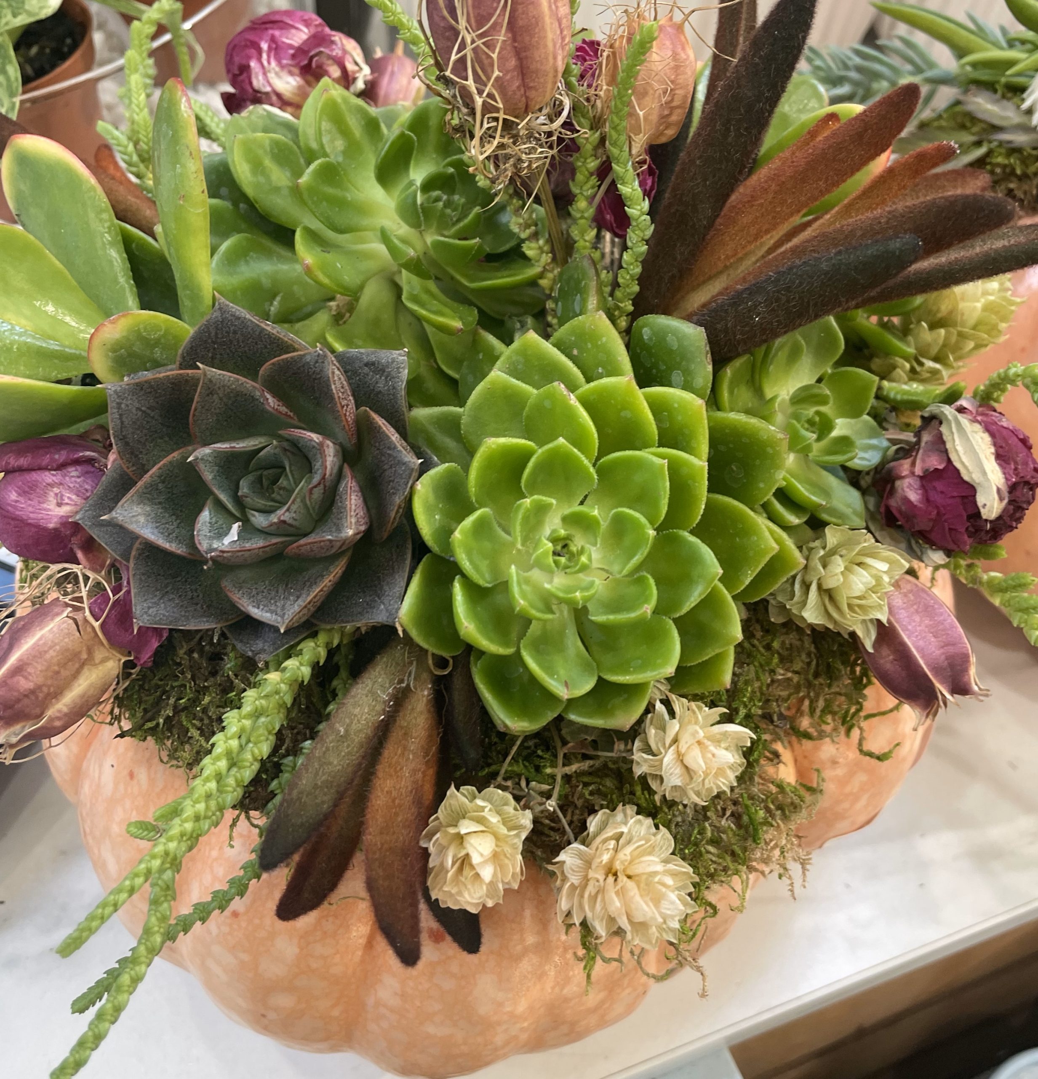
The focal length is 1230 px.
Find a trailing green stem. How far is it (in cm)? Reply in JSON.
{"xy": [220, 775], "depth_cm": 28.0}
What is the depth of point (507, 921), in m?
0.367
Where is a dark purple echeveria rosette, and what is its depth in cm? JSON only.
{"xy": [259, 484], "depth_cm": 31.6}
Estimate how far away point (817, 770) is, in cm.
40.2
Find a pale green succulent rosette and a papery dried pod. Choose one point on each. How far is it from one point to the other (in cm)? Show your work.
Pale green succulent rosette: at (584, 535), depth ≈ 32.8 cm
Papery dried pod: at (652, 78), depth ≈ 32.6 cm
Difference across the image ≈ 12.3 cm
Depth difference = 32.8 - 32.6 = 0.2 cm
Total distance = √(difference across the image² + depth difference²) = √(12.3² + 0.2²) = 12.3 cm
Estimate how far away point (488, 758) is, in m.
0.350
